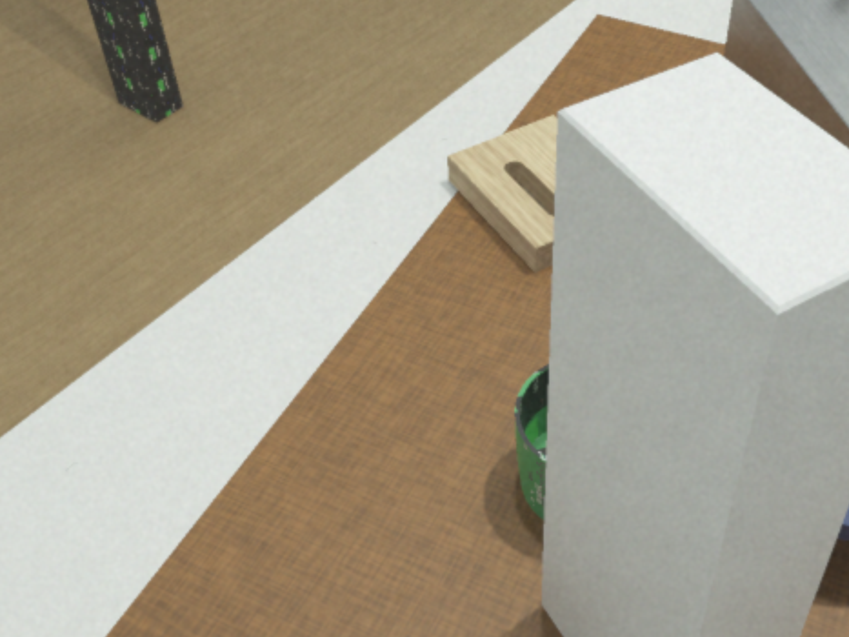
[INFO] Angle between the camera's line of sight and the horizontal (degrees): 47°
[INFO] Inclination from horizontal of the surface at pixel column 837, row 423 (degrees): 90°
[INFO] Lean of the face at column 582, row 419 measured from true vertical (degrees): 0°
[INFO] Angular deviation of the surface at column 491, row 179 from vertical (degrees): 90°
